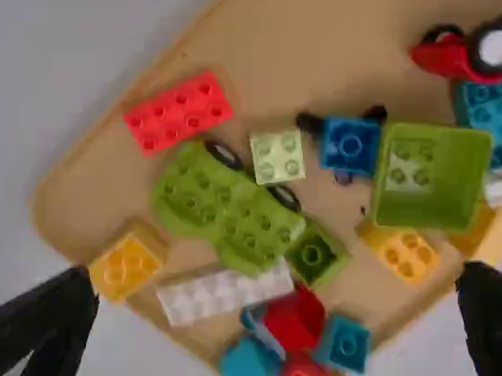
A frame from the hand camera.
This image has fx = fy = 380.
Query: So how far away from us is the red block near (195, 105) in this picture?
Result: around 24 centimetres
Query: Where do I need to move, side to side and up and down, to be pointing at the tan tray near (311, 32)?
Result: right: 2 centimetres, up: 3 centimetres
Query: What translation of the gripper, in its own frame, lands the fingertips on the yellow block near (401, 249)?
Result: right: 9 centimetres, down: 11 centimetres, forward: 14 centimetres
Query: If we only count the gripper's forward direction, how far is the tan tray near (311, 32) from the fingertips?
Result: around 18 centimetres
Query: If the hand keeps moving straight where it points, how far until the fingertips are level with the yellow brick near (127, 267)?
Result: around 12 centimetres
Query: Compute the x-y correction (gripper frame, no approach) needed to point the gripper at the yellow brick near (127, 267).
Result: left: 10 centimetres, down: 11 centimetres
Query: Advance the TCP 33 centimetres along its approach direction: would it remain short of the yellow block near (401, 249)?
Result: no
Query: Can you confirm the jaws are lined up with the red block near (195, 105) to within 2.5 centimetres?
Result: no
